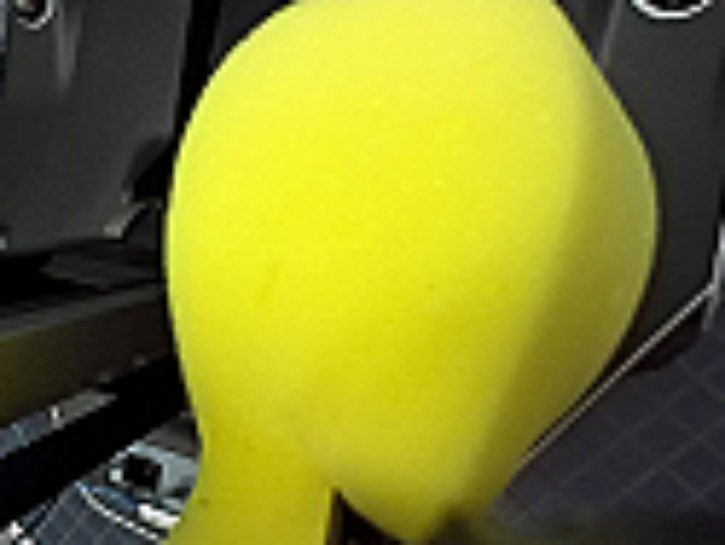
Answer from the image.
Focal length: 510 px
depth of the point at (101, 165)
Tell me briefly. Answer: Roughly 0.457 m.
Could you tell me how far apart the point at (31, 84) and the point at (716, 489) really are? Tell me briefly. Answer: About 0.899 m.
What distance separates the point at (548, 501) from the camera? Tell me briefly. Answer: Approximately 0.694 m.
